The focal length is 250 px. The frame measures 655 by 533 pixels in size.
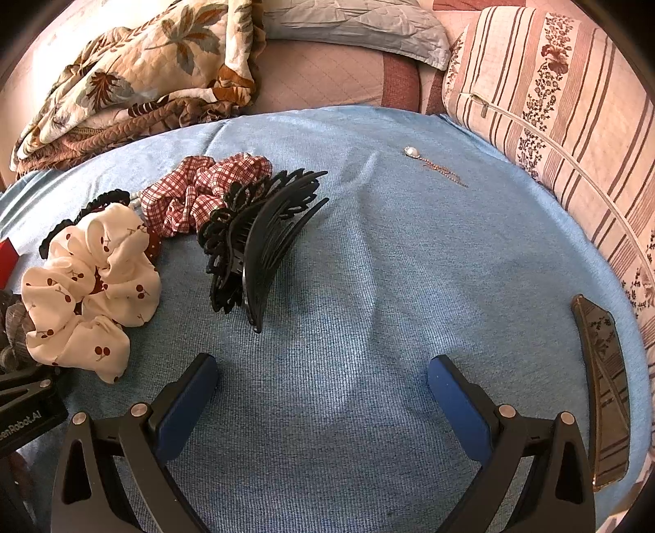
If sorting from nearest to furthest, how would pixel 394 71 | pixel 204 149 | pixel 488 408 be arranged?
pixel 488 408 → pixel 204 149 → pixel 394 71

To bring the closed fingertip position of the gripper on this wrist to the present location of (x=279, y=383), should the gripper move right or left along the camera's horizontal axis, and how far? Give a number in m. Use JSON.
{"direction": "left", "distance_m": 0.020}

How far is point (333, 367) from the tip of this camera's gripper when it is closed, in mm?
22

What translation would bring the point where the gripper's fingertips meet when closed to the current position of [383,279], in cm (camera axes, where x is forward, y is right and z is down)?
(1.0, 3.3, -3.8)

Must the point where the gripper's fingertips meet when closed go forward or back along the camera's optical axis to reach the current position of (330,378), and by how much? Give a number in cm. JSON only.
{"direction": "back", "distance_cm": 2.5}

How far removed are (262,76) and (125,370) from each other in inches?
19.04

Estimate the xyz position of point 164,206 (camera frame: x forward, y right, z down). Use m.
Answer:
(0.144, -0.111, -0.053)

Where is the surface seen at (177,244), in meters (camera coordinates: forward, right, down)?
(0.152, -0.101, -0.027)

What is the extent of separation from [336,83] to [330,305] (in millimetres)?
461

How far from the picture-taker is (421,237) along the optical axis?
16.4 centimetres

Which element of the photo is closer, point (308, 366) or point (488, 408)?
point (488, 408)

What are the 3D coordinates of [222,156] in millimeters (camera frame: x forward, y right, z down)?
(236, -111, -140)

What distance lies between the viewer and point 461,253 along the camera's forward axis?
15.8 centimetres

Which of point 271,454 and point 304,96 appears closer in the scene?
point 271,454

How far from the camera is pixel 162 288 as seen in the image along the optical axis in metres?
0.130

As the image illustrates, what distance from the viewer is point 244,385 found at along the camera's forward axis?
101mm

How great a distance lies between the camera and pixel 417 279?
0.141 m

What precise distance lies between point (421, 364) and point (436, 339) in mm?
17

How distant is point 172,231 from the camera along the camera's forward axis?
5.89 inches

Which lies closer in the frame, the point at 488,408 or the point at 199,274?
the point at 488,408

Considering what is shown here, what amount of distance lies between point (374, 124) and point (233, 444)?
403 millimetres

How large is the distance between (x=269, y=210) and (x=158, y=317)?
8.5 cm

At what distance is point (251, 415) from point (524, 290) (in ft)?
0.628

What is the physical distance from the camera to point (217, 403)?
9.4 centimetres

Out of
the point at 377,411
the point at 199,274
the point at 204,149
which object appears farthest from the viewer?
the point at 204,149

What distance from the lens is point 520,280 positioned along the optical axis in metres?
0.147

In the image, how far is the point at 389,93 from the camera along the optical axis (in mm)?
394
